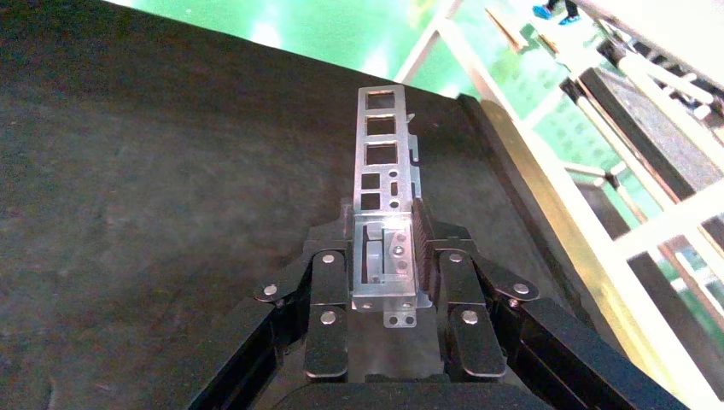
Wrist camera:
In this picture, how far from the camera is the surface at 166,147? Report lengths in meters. 0.184 m
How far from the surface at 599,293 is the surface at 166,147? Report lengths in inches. 13.1 in
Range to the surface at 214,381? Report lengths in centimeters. 8.0 cm
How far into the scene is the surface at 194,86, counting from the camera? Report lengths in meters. 0.212 m
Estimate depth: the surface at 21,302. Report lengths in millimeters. 128 mm
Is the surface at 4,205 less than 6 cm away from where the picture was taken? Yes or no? no
